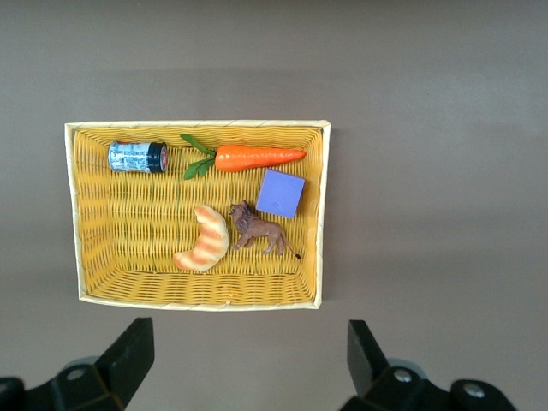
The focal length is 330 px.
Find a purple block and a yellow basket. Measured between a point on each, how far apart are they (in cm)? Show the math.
Purple block: pixel (280, 193), depth: about 49.5 cm
Yellow basket: pixel (134, 218), depth: about 56.0 cm
Gap in the image plane: about 25.1 cm
Depth gap = 56.0 - 49.5 = 6.5 cm
Total distance = sqrt(gap in the image plane^2 + depth gap^2) = sqrt(25.1^2 + 6.5^2) = 25.9 cm
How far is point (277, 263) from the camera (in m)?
0.57
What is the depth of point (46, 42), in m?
0.53
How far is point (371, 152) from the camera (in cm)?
54.7
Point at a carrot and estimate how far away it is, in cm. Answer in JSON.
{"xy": [229, 157], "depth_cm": 51.4}
